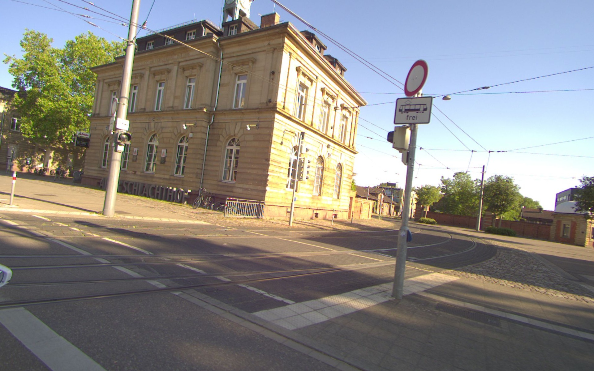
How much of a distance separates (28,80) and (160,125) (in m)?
34.7

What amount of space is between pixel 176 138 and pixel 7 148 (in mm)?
40380

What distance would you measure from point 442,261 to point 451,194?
5525 cm

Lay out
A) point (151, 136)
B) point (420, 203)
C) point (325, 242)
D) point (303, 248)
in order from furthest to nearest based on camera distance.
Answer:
1. point (420, 203)
2. point (151, 136)
3. point (325, 242)
4. point (303, 248)

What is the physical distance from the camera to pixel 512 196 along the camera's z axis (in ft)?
128

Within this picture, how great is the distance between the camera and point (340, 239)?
498 inches

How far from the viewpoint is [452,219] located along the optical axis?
53.2m

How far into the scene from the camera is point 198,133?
1937cm

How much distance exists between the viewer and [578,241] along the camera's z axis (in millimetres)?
34544

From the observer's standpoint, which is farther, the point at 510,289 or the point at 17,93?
the point at 17,93

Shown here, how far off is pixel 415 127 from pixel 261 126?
13.1 metres

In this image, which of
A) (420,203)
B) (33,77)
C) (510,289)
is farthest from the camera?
(420,203)

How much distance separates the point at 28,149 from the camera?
1789 inches

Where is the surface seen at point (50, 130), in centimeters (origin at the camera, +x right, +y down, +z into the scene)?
(-3156, -778, 3883)

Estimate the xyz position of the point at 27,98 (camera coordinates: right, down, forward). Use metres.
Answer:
(-35.78, -12.12, 40.29)

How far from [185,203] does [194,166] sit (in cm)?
232

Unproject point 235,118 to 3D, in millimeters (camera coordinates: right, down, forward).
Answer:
(-3820, -4406, 18505)

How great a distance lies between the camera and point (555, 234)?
3730 centimetres

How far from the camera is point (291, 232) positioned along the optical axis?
13072 millimetres

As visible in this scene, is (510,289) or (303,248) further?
(303,248)

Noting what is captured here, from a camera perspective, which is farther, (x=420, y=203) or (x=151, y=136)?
(x=420, y=203)

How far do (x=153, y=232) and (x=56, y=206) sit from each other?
18.2ft

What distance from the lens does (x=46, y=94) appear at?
3816 cm
